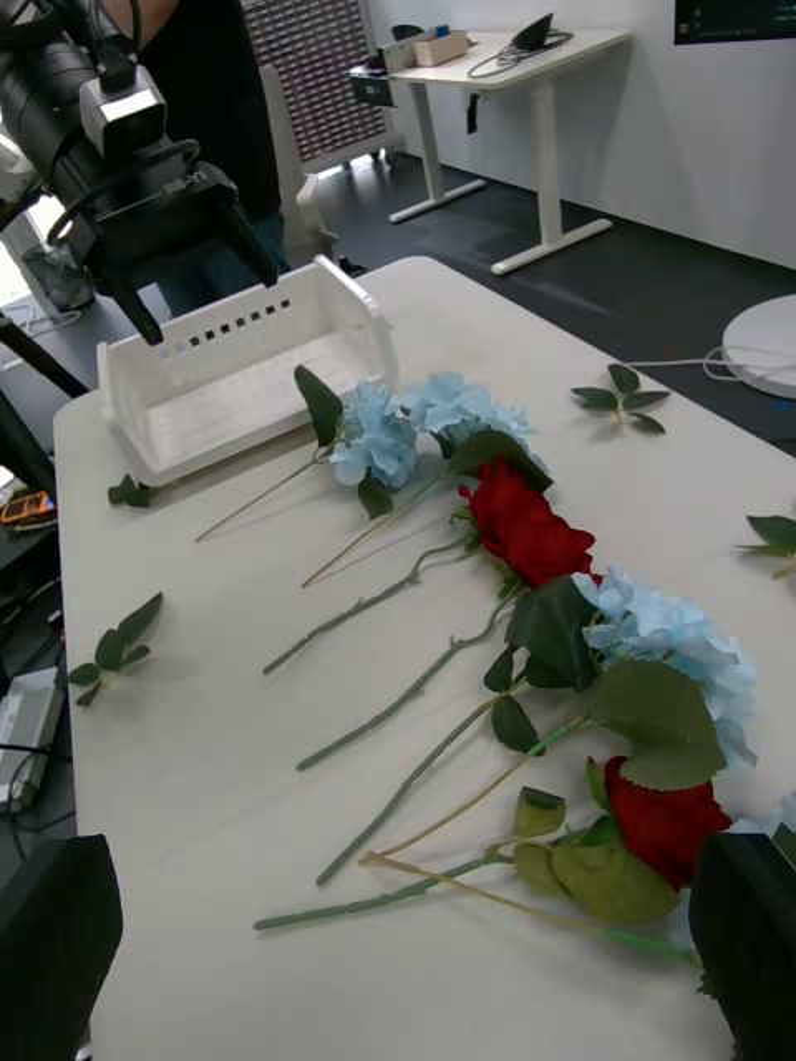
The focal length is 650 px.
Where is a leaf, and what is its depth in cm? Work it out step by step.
Position in the image: (670, 731)
Opposite edges: (632, 662), (676, 789)
Size in the image = √((676 − 632)² + (789 − 662)²) = 134 px
Real size ≈ 7.2 cm
Depth = focal length × real size ÷ size in the image = 650 × 7.2 ÷ 134 = 34.9 cm
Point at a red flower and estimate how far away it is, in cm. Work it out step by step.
Position in the image: (513, 521)
Opposite edges: (501, 557), (548, 504)
Size in the image = √((548 − 501)² + (557 − 504)²) = 71 px
Real size ≈ 6.3 cm
Depth = focal length × real size ÷ size in the image = 650 × 6.3 ÷ 71 = 57.7 cm
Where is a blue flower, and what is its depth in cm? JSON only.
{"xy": [637, 620], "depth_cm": 39.4}
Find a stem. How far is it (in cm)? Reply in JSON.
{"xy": [413, 576], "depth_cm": 63.3}
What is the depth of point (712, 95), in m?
2.158
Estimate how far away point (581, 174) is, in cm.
289.5
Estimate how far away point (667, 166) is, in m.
2.461
